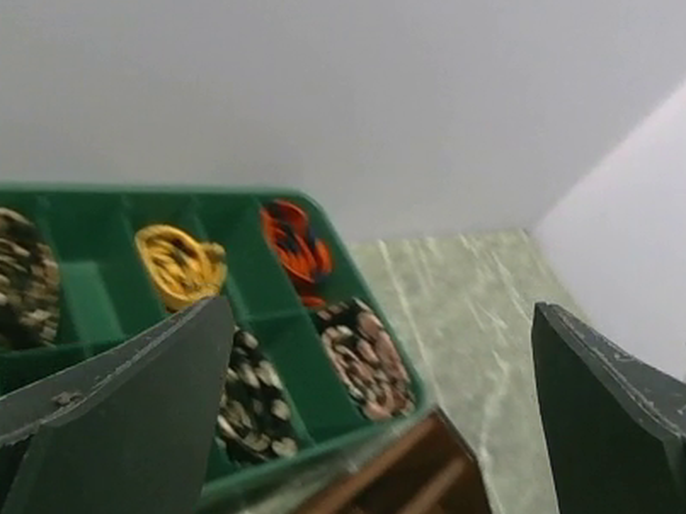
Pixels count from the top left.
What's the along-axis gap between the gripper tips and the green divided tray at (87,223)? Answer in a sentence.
The green divided tray is 23.8 cm ahead.
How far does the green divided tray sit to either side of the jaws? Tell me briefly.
From here, 23.6 cm left.
